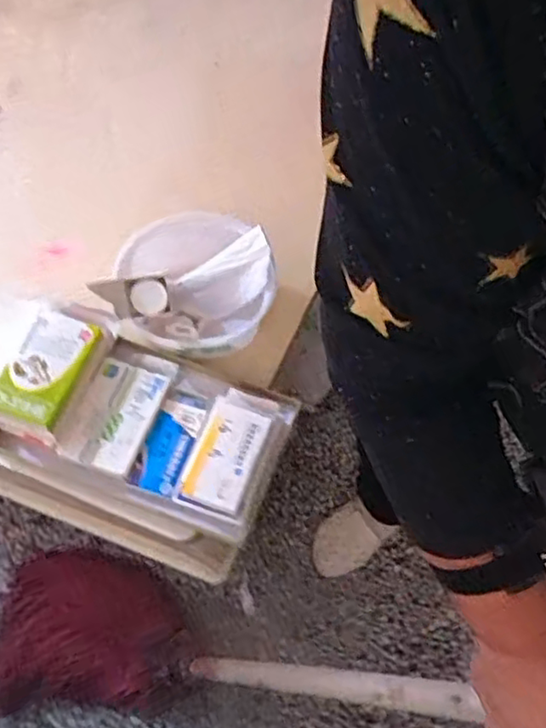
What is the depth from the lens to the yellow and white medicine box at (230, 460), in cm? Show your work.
Edges: (244, 393), (198, 506)
True size parallel to the image plane ≈ 13.0 cm
Apparent size = √((244 - 198)² + (506 - 393)²) = 122 px
Focal length ≈ 650 px
Distance from the camera = focal length · true size / apparent size = 650 · 13.0 / 122 = 69.3 cm
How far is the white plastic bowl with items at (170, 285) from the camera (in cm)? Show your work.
Edges: (87, 285), (276, 284)
True size parallel to the image plane ≈ 22.2 cm
Apparent size = √((276 - 87)² + (285 - 284)²) = 189 px
Distance from the camera = focal length · true size / apparent size = 650 · 22.2 / 189 = 76.3 cm
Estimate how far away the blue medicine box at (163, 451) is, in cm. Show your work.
Edges: (192, 396), (148, 492)
True size parallel to the image plane ≈ 11.6 cm
Apparent size = √((192 - 148)² + (492 - 396)²) = 106 px
Distance from the camera = focal length · true size / apparent size = 650 · 11.6 / 106 = 71.1 cm
